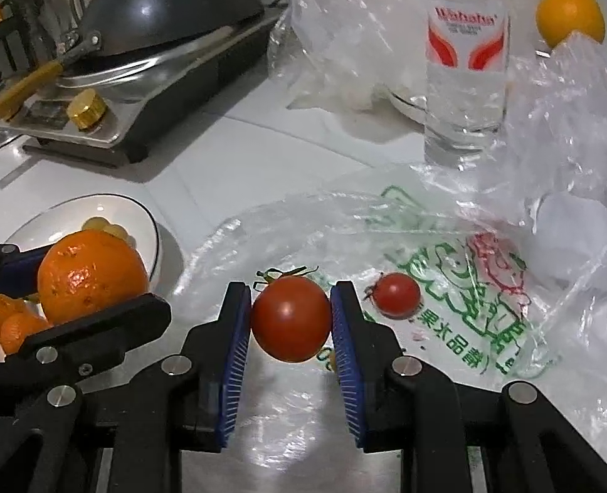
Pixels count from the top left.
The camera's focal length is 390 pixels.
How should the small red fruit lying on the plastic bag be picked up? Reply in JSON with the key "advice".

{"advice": "Grip it gently around its sides, since it is soft and can be squashed, and avoid catching the thin plastic under it."}

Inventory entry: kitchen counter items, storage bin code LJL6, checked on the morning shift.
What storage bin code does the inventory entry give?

Bin code LJL6

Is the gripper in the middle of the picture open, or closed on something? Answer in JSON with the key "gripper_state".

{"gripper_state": "closed on something"}

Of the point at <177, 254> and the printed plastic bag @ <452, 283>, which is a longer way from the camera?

It's the point at <177, 254>.

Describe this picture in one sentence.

Black gripper jaws are in front of a white tiled counter with tomatoes, oranges, clear plastic bags, a bottle with a red and white label, and a dark pan on a stove.

